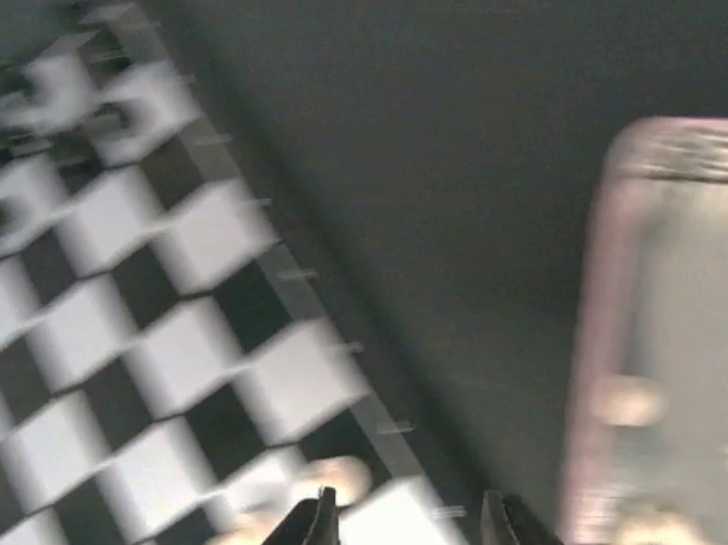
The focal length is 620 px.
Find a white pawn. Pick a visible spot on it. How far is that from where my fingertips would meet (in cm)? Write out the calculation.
Where the fingertips would meet: pixel (410, 529), depth ≈ 9.6 cm
White pawn: pixel (344, 474), depth ≈ 20.3 cm
Ahead = object depth − fingertip depth = 20.3 − 9.6 = 10.7 cm
Right of the fingertips ≈ -1.9 cm
Down from the fingertips ≈ 1.9 cm
Distance = √(ahead² + right² + down²) = √(10.7² + (-1.9)² + 1.9²) = 11.0 cm
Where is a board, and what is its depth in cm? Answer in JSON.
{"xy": [129, 383], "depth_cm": 22.9}
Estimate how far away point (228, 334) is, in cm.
22.4
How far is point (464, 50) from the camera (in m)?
0.236
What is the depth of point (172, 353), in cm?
22.7
